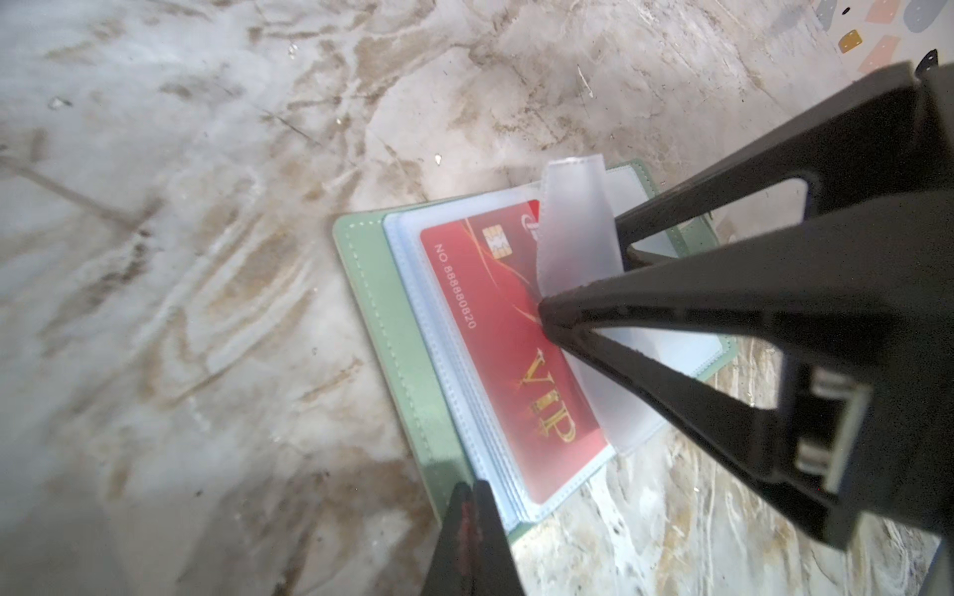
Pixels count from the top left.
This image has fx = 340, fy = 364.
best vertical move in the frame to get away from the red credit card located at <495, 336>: down
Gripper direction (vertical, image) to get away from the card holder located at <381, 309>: down.
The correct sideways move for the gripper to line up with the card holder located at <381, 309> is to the left.
